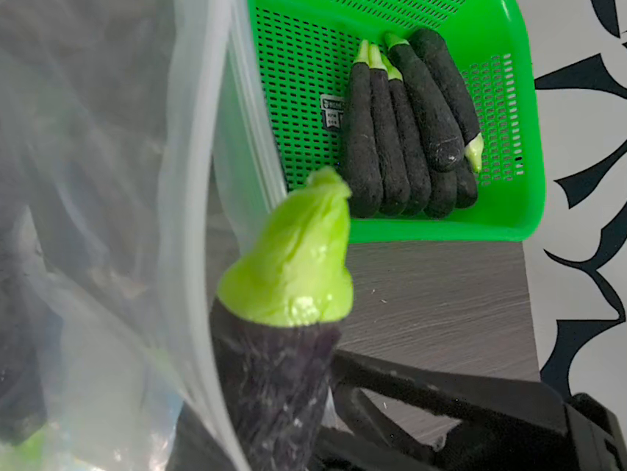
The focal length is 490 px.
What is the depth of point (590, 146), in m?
0.649
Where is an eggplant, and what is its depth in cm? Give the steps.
Position in the image: (443, 146)
Edge pixels: (405, 39), (452, 170)
Apparent span = sqrt((452 - 405)^2 + (170 - 39)^2) = 139 px
Actual span ≈ 13.7 cm
Distance from the camera = focal length * actual span / apparent span = 490 * 13.7 / 139 = 48.3 cm
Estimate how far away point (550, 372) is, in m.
0.707
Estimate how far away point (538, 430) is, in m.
0.150
